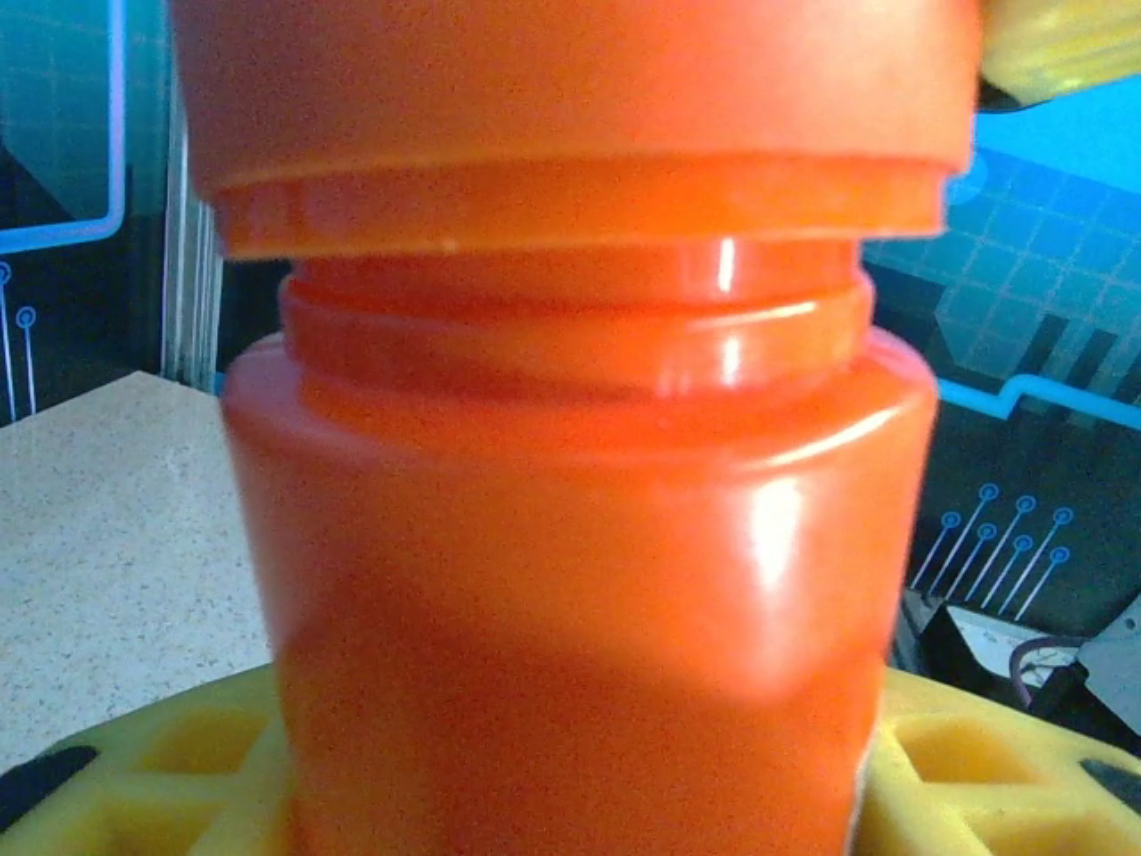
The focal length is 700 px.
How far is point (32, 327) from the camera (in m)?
0.549
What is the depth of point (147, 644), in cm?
40.6
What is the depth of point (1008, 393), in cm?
62.1
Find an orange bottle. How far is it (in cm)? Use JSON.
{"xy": [580, 446], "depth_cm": 4.4}
